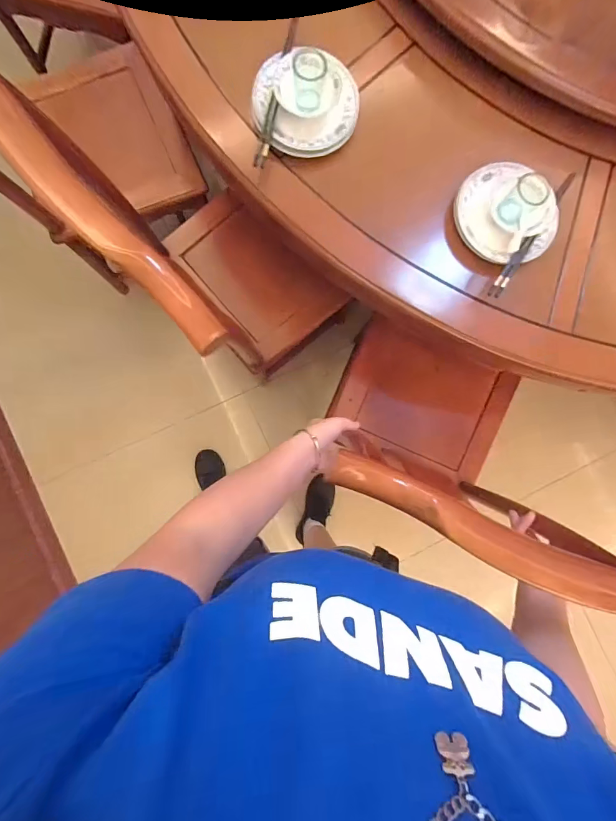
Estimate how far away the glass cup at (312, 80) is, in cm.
59.4
